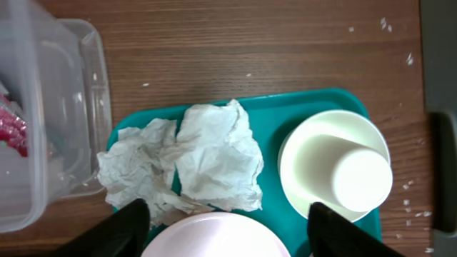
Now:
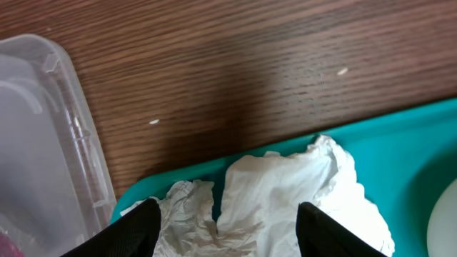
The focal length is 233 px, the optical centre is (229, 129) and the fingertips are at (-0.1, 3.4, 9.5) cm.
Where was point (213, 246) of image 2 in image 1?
[174, 146]
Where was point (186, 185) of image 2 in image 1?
[159, 122]
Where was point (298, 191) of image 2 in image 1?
[220, 124]
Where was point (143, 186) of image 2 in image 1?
[134, 117]
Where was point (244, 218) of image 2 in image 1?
[192, 134]
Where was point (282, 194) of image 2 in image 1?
[212, 126]
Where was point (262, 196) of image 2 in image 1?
[202, 124]
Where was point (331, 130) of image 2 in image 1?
[239, 99]
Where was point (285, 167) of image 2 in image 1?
[215, 111]
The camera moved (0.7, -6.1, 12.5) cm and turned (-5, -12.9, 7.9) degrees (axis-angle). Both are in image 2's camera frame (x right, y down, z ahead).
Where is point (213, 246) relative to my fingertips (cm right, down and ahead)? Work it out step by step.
Match in image 1: (174, 146)
Lens distortion: small
Corrected for the turn = (174, 146) rotated by (5, 12.9, -7.9) degrees = (229, 129)
Shift in y = 129 - 246 = -117 px
Pixels from centre = 129 - 129 = 0 px
Depth = (focal length * move down - pixels from centre * move ahead) / shift = (233 * (-6.1) - 0 * 12.5) / (-117) = (-1421.3 - 0) / (-117) = -1421.3 / (-117) = 12.1 cm
Right of the camera = (x - centre x) * depth / focal length = (213 - 229) * 12.1 / 233 = -0.8 cm
Down from the camera = (y - centre y) * depth / focal length = (246 - 129) * 12.1 / 233 = 6.1 cm
From the fingertips = (right, down, depth) - fingertips = (-0.8, 6.1, 12.1) - (-0.1, 3.4, 9.5) = (-0.7, 2.7, 2.6) cm
Between the fingers? no
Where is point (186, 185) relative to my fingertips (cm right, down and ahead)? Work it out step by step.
Match in image 1: (159, 122)
Lens distortion: small
Corrected for the turn = (159, 122) rotated by (5, 12.9, -7.9) degrees = (211, 108)
Shift in y = 108 - 185 = -77 px
Pixels from centre = 108 - 129 = -21 px
Depth = (focal length * move down - pixels from centre * move ahead) / shift = (233 * (-6.1) - (-21) * 12.5) / (-77) = (-1421.3 - (-262.5)) / (-77) = -1158.8 / (-77) = 15.0 cm
Right of the camera = (x - centre x) * depth / focal length = (186 - 229) * 15.0 / 233 = -2.8 cm
Down from the camera = (y - centre y) * depth / focal length = (185 - 129) * 15.0 / 233 = 3.6 cm
From the fingertips = (right, down, depth) - fingertips = (-2.8, 3.6, 15.0) - (-0.1, 3.4, 9.5) = (-2.7, 0.2, 5.5) cm
Between the fingers? no
